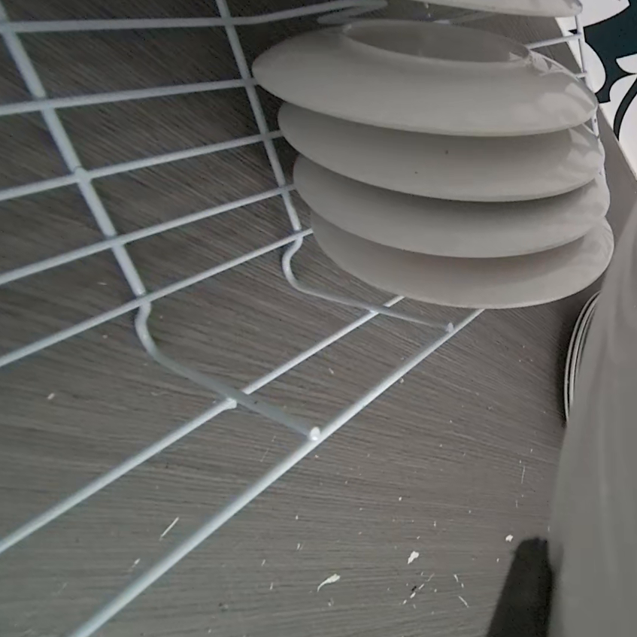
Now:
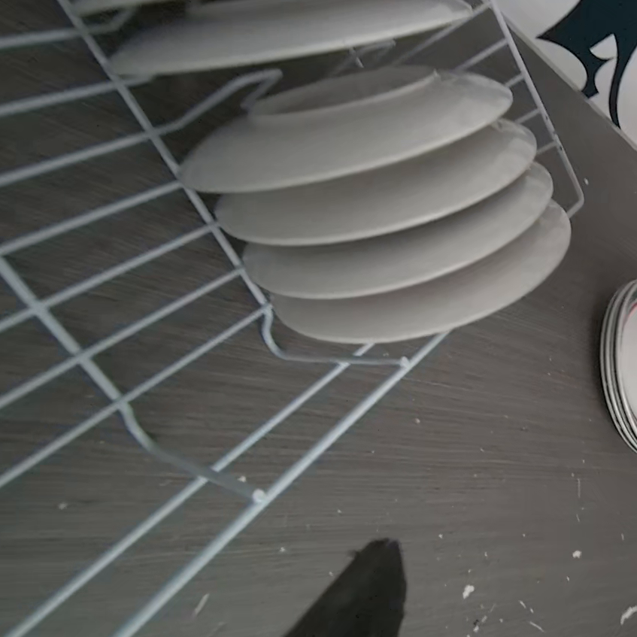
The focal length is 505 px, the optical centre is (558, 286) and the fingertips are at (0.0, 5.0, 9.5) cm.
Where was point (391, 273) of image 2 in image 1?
[445, 239]
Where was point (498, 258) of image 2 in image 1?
[545, 256]
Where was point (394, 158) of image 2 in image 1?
[477, 130]
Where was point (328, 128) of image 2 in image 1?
[416, 78]
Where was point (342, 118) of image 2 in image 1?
[433, 72]
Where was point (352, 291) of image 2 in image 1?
[404, 244]
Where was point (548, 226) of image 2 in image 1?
[595, 241]
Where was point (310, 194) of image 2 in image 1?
[385, 138]
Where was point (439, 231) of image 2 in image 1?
[499, 213]
